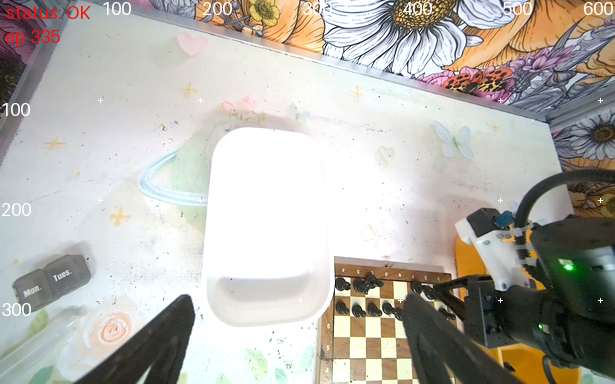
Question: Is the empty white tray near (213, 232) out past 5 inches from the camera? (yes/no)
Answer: Yes

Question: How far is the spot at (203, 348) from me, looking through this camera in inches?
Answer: 11.3 inches

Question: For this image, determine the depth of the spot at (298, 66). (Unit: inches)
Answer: 17.6 inches

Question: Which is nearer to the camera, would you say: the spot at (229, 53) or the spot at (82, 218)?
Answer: The spot at (82, 218)

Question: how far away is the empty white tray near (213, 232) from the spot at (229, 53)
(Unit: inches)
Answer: 12.7 inches

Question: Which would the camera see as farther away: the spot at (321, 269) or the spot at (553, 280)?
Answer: The spot at (321, 269)

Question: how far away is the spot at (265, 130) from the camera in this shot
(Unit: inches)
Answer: 12.6 inches

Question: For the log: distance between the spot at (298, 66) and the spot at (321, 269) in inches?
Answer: 14.6 inches

